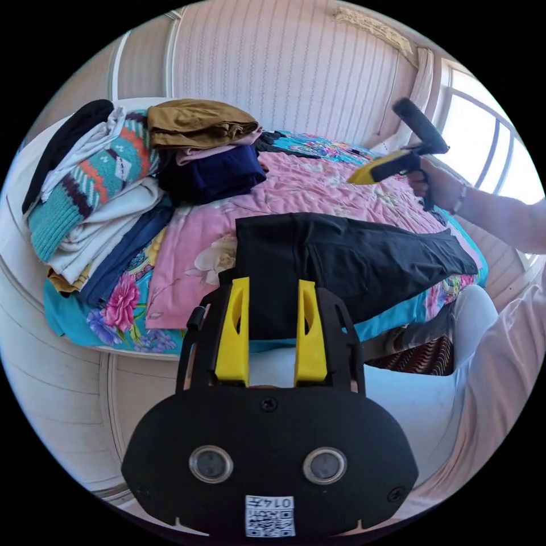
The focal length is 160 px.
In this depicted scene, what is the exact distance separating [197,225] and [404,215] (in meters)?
0.92

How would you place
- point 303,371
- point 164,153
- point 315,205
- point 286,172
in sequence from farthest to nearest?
point 286,172 > point 315,205 > point 164,153 > point 303,371

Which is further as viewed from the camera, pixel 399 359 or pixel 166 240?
pixel 399 359

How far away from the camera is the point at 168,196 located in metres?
0.41

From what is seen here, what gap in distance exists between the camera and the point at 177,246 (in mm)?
349

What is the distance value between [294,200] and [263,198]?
108mm

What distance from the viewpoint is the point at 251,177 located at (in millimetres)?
442

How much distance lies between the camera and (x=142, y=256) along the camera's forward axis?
0.34 m

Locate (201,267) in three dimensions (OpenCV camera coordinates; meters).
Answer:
(-0.163, -0.024, 0.328)

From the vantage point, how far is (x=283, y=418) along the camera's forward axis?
42 millimetres

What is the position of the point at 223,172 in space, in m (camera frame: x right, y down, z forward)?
(-0.148, -0.296, 0.378)

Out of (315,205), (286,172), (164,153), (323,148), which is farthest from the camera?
(323,148)

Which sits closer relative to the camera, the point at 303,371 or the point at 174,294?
the point at 303,371

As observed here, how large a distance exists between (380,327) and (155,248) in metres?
0.67

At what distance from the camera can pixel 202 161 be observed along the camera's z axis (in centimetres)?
32.9

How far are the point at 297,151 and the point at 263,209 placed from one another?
0.99 m

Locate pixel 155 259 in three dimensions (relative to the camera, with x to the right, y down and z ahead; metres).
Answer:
(-0.302, -0.047, 0.334)

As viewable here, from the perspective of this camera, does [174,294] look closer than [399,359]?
Yes

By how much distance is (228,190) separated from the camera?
1.502 ft

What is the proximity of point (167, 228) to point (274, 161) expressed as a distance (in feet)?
2.21

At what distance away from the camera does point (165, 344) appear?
301 millimetres

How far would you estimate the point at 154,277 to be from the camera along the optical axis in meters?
0.31

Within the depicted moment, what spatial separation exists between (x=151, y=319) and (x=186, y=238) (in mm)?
212
